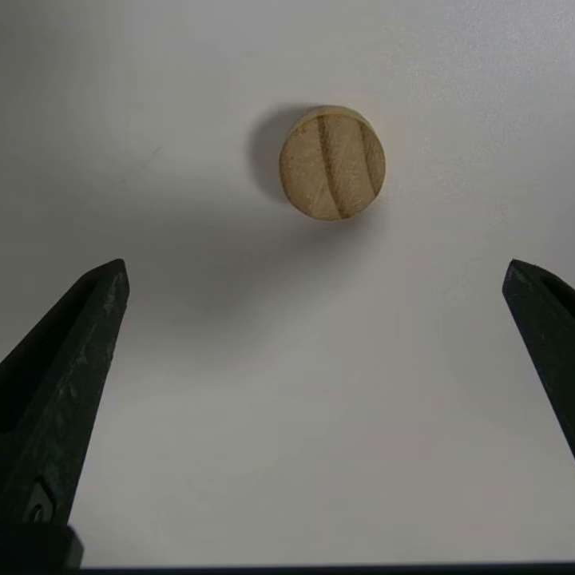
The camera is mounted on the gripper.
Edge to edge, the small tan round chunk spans 3.1 cm.
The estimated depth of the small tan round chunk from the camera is 15.0 cm.
